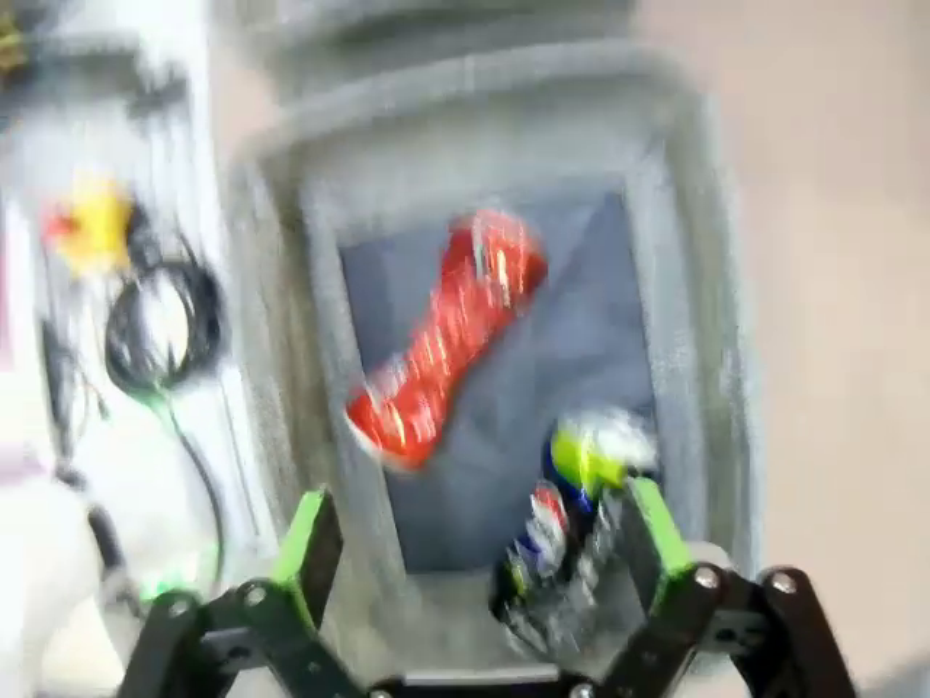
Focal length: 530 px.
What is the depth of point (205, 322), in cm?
45.5
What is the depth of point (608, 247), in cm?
27.2
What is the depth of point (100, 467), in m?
0.38
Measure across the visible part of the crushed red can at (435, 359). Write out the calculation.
Real span ≈ 14.6 cm
Edges: (379, 458), (516, 218)
Apparent span = √((516 − 379)² + (458 − 218)²) = 276 px
